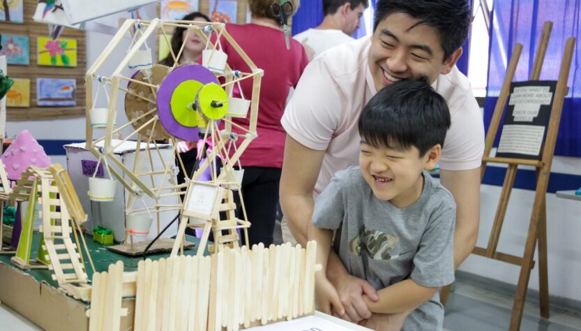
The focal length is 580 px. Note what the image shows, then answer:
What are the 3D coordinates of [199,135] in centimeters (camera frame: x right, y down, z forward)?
(-18, -6, 113)

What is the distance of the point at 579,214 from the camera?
122 inches

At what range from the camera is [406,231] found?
3.74 feet

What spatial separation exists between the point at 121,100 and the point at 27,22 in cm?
72

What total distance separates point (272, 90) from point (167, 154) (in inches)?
31.2

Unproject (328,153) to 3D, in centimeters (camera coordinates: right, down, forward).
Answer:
(10, -3, 144)

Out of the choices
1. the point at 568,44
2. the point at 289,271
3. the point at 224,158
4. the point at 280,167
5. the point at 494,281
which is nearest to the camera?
the point at 289,271

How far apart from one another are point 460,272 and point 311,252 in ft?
9.56

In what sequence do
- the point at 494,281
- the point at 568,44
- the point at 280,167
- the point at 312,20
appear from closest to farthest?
the point at 280,167, the point at 568,44, the point at 494,281, the point at 312,20

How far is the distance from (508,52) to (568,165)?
71cm

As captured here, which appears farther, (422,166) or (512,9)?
(512,9)

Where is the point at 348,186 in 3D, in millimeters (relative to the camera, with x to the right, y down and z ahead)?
(119, 42, 1195)

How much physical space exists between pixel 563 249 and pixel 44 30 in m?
3.34

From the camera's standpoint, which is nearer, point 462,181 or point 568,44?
point 462,181

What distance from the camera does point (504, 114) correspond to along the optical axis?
10.7 feet

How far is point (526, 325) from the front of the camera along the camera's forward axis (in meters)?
2.95

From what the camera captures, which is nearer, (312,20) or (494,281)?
(494,281)

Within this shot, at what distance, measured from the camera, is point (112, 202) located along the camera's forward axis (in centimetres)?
144

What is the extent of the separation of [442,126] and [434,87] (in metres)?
0.23

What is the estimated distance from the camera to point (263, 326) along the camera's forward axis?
0.97 metres

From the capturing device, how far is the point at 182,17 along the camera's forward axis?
3.80 meters

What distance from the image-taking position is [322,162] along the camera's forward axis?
1441mm

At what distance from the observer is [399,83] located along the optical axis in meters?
1.12
